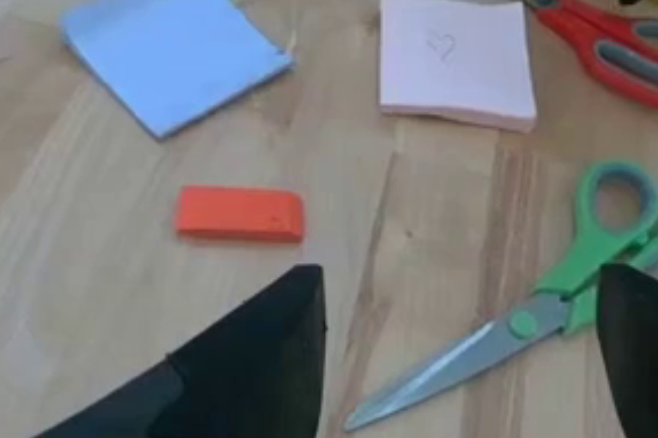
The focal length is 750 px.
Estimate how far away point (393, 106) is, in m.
0.347
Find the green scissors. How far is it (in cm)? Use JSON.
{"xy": [558, 310], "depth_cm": 29.9}
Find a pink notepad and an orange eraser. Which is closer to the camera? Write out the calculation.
Pink notepad: at (455, 53), depth ≈ 36.9 cm
Orange eraser: at (257, 214), depth ≈ 29.6 cm
Depths: 29.6 < 36.9
Answer: orange eraser
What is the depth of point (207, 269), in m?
0.283
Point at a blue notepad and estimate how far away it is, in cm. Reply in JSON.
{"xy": [166, 40], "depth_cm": 34.2}
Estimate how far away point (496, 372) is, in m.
0.282
